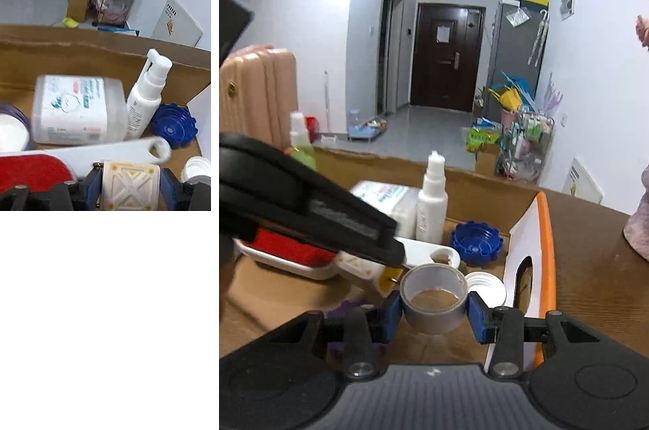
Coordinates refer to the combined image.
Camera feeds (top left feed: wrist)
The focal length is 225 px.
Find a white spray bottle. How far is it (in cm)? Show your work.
Location: (148, 94)
Endpoints: (131, 89), (160, 102)
Size in the image = sqrt((160 - 131)^2 + (102 - 89)^2) = 32 px
True size ≈ 2.8 cm
Depth = focal length * true size / size in the image = 225 * 2.8 / 32 = 19.7 cm
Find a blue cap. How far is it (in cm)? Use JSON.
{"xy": [174, 124], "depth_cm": 24.6}
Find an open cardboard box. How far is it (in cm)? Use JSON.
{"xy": [79, 58], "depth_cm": 21.6}
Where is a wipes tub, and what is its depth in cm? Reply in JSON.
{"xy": [76, 109], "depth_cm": 18.5}
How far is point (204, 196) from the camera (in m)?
0.086
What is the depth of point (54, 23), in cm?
168.8
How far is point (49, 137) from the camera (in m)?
0.184
